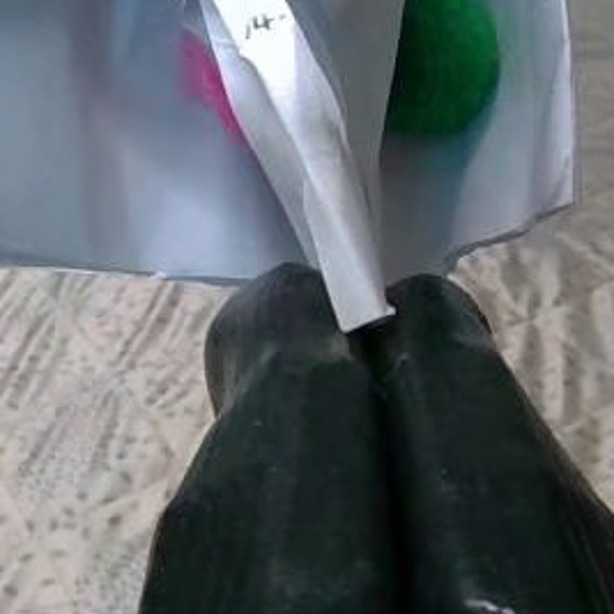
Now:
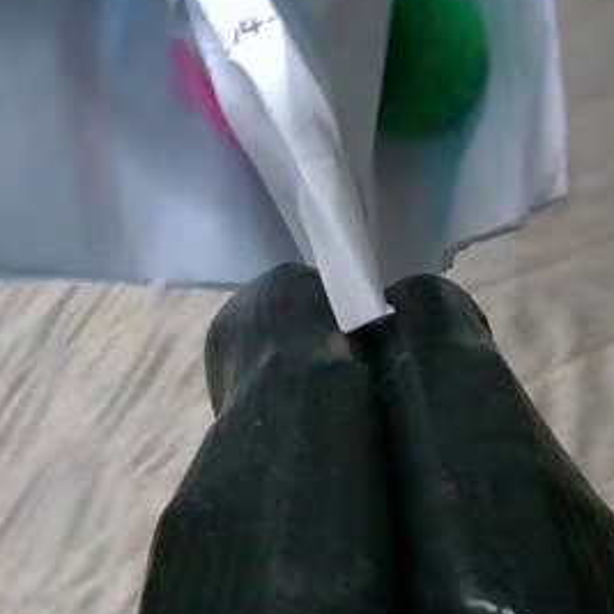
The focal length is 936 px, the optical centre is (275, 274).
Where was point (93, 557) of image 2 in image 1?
[115, 485]
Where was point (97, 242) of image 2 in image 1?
moved
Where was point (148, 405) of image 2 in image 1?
[161, 346]
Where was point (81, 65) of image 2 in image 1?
moved
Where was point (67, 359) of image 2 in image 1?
[82, 304]
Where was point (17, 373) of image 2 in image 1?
[34, 317]
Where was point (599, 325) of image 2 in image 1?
[584, 271]
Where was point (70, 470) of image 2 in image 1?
[90, 404]
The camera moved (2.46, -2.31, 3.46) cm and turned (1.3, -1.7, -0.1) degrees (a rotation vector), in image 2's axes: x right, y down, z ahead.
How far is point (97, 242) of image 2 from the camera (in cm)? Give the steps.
In image 1: it moved, so can't triangulate
Estimated depth ≈ 12.6 cm
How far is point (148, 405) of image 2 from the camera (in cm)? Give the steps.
In image 1: (161, 346)
Lens distortion: small
With the camera's turn undone = (161, 346) rotated by (-1.3, 1.7, 0.1) degrees = (189, 367)
Disparity in x = 189 − 148 = 41 px
Pixels from centre = 189 − 275 = -86 px
Depth = (focal length × move right − pixels from centre × move ahead) ÷ disparity = (936 × 2.46 − (-86) × 3.46) ÷ 41 = (2302.56 − (-297.56)) ÷ 41 = 2600.12 ÷ 41 = 63.4 cm
